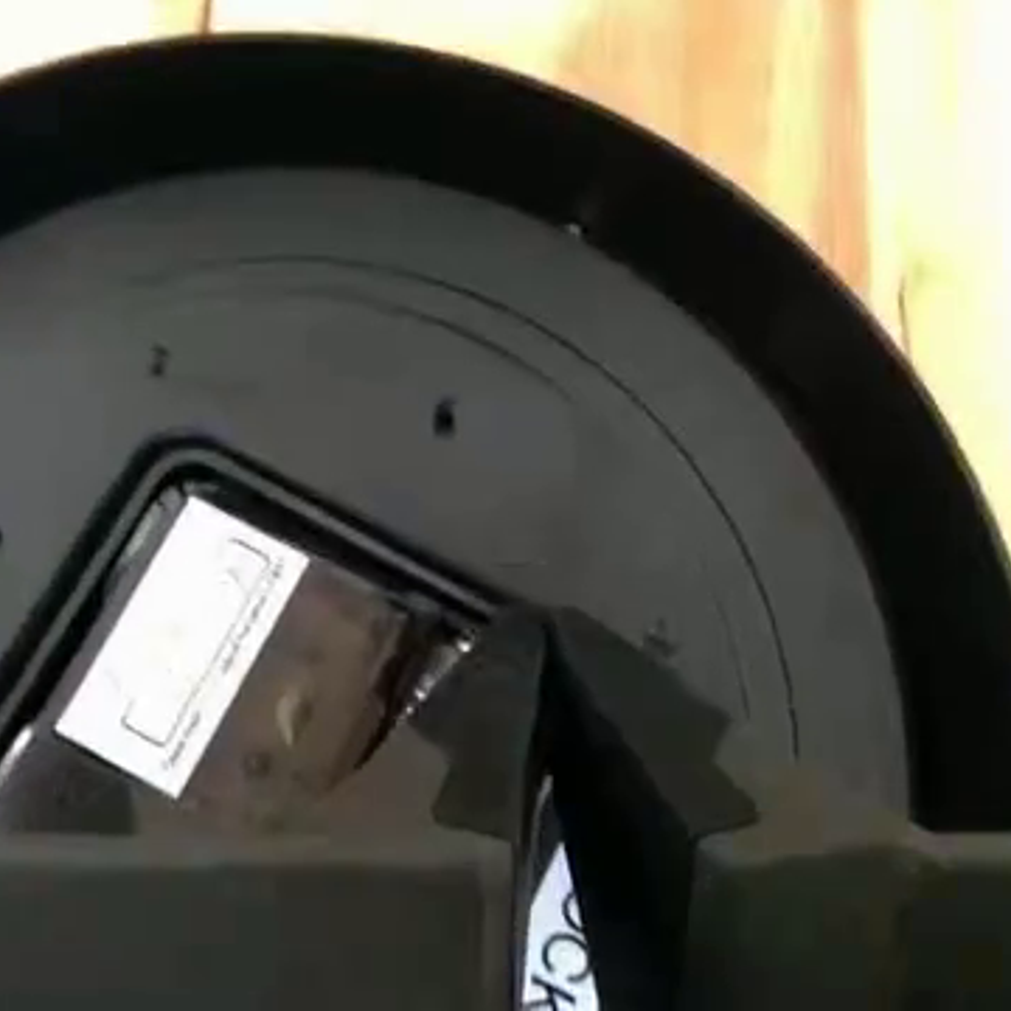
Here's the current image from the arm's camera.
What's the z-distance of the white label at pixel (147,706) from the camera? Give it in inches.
~5.1 in
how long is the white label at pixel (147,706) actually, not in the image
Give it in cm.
~3.9 cm
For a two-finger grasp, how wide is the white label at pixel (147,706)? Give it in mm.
~21 mm
